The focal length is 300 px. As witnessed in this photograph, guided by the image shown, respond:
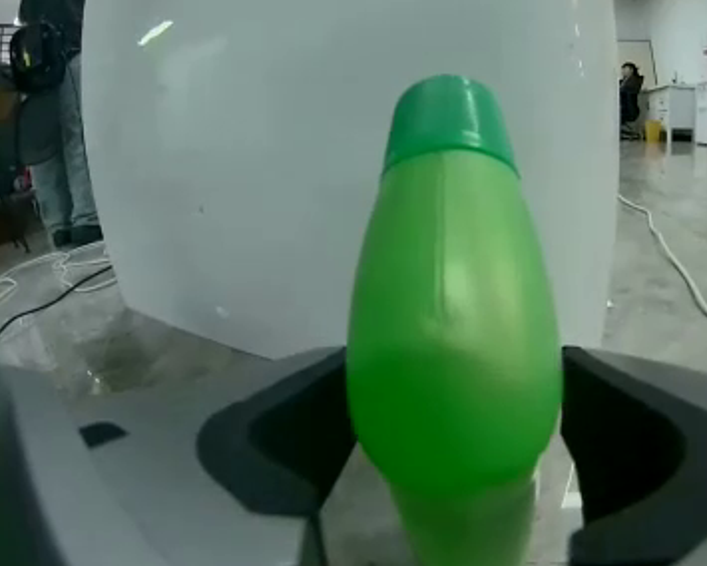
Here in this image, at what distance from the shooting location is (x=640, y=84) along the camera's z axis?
218.9 cm

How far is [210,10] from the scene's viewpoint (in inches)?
9.25

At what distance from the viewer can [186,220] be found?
358 millimetres

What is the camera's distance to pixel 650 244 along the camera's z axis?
386mm

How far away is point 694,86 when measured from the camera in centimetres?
153.2

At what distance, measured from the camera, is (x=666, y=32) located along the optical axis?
165.0cm

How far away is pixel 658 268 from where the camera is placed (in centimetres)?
32.2

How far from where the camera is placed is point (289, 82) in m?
0.23
